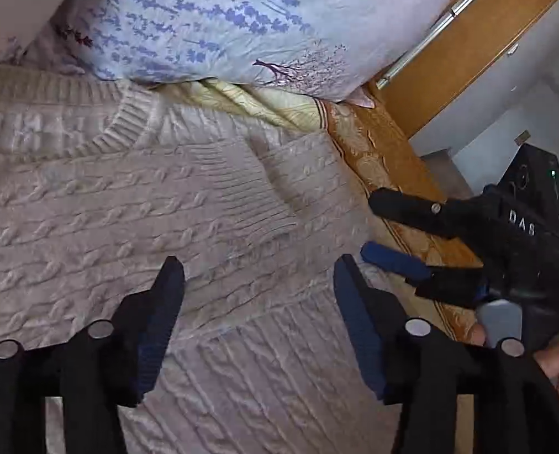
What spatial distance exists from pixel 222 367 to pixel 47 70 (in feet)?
0.74

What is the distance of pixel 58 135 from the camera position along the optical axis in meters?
0.18

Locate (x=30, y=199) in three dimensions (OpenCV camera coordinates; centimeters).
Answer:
(-13.7, -1.1, 15.1)

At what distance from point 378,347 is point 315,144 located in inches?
11.84

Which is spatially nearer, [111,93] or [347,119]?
[111,93]

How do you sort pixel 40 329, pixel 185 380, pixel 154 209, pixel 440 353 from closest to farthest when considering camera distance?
pixel 440 353 → pixel 40 329 → pixel 185 380 → pixel 154 209

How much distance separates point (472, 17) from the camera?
114.9 centimetres

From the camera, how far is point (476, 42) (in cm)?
120.5

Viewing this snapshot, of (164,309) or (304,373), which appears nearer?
(164,309)

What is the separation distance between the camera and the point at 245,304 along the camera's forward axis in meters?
0.21

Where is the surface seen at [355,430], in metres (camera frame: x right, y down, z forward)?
(0.054, 0.145, 0.205)

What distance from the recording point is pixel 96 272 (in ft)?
0.53

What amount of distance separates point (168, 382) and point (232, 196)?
0.471 feet

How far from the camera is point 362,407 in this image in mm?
220

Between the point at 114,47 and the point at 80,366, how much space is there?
0.22m

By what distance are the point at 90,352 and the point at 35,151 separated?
161 mm

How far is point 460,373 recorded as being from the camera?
7.0 cm

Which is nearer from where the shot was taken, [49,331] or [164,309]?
[164,309]

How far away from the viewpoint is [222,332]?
190 mm

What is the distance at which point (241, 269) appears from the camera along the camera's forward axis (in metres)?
0.22

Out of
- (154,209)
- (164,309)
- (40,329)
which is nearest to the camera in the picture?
(164,309)

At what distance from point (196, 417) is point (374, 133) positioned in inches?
18.51

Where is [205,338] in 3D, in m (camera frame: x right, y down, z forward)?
(-0.041, 0.064, 0.182)
